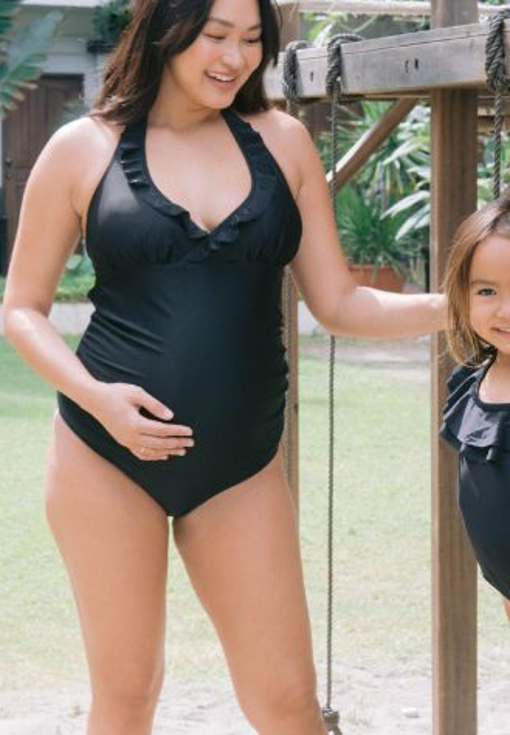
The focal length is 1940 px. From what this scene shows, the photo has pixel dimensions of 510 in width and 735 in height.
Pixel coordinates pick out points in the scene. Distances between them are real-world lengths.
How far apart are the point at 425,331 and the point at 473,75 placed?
0.51 m

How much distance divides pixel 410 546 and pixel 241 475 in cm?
497

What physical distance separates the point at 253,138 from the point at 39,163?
411 mm

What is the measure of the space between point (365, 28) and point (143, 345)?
12206 millimetres

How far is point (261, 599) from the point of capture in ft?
12.0

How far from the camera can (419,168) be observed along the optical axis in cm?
1387

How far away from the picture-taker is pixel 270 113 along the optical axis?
3.86 m

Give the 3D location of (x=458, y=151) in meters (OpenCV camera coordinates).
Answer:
(0.45, -0.48, 4.33)

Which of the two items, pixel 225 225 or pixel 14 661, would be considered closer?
pixel 225 225

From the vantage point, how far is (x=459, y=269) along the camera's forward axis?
11.9 ft

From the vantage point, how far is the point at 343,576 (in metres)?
8.04

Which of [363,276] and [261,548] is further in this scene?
[363,276]

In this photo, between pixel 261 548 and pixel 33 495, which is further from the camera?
pixel 33 495

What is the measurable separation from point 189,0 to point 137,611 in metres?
1.15

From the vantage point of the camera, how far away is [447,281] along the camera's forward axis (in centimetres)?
370

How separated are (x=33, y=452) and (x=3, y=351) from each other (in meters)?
4.09

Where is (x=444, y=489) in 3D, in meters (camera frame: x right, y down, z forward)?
(0.42, 0.27, 4.35)

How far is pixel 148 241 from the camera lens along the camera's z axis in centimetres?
357

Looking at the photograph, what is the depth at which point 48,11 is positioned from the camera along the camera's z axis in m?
21.0

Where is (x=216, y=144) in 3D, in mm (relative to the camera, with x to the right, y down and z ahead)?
(-74, -426, 3718)

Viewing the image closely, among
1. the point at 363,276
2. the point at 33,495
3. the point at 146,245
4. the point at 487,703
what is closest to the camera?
the point at 146,245

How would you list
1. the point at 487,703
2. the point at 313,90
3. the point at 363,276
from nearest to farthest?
the point at 313,90
the point at 487,703
the point at 363,276

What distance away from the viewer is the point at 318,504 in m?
9.45
